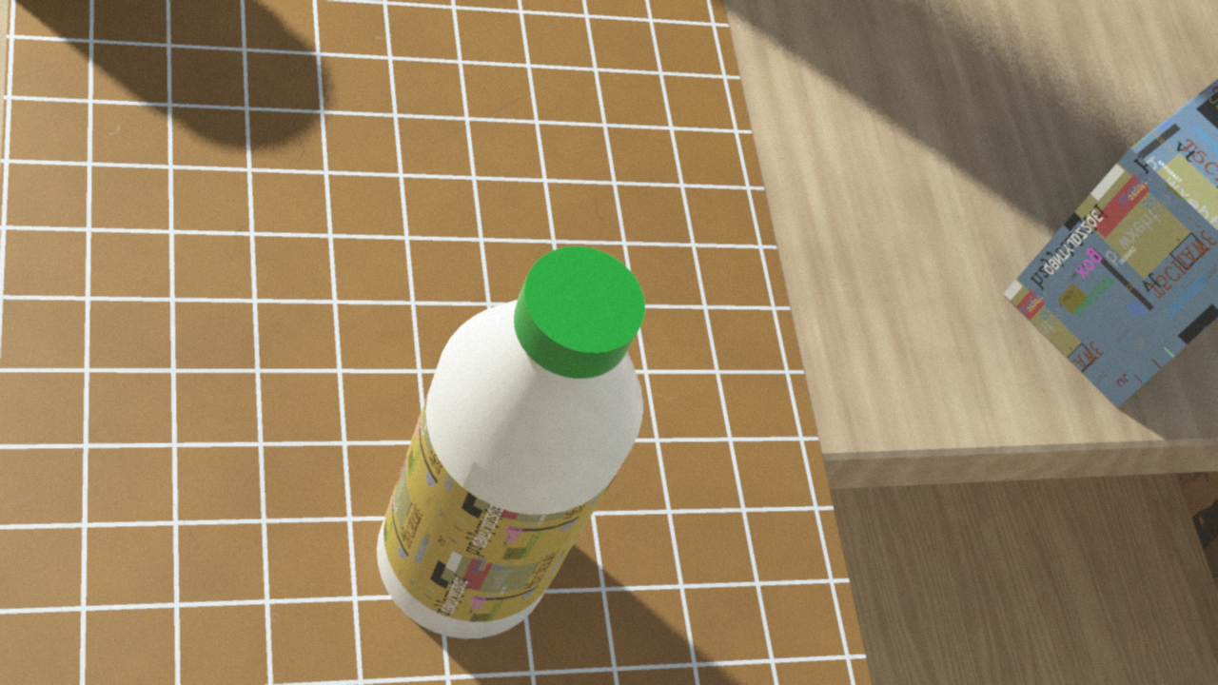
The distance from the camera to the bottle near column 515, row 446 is 42.2 cm.
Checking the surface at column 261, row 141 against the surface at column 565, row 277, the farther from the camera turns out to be the surface at column 261, row 141.
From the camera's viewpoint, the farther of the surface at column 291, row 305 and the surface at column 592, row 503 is the surface at column 291, row 305.
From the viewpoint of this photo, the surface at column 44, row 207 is 55.9 cm away.
